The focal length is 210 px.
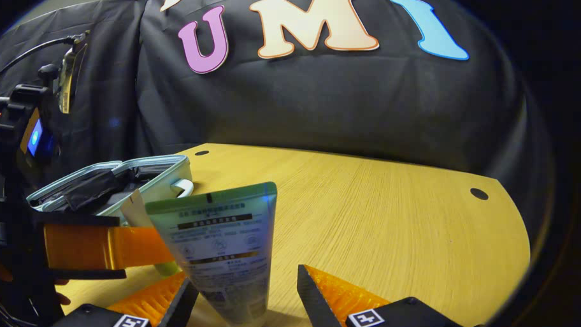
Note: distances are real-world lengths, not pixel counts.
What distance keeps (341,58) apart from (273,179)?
0.433m

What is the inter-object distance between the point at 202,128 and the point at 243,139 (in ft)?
0.693

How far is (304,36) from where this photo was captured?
0.513 meters

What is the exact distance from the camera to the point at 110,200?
32.4cm

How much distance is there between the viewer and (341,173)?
0.488 m

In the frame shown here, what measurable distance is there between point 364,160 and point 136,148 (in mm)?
1090

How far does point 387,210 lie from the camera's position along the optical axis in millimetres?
330

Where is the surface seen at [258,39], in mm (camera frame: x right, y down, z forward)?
(-75, -470, 561)

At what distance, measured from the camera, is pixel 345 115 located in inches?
22.73

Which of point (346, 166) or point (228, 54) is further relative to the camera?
point (228, 54)

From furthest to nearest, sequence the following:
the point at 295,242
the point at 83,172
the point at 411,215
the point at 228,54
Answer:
the point at 228,54 → the point at 83,172 → the point at 411,215 → the point at 295,242

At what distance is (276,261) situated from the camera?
0.230 metres

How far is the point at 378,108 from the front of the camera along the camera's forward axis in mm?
532

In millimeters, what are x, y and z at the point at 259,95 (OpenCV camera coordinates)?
(-93, -260, 649)

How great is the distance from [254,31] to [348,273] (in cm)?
76.2

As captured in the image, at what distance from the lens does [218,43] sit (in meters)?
0.596

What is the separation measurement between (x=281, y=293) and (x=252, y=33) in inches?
30.32

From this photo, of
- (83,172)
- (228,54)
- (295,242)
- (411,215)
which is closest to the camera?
(295,242)

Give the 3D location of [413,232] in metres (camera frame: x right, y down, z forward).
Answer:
(0.201, 0.113, 0.266)

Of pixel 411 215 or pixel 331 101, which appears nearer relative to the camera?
pixel 411 215

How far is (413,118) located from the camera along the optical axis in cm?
50.0

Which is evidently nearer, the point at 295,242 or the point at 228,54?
the point at 295,242

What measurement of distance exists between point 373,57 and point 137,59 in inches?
46.46
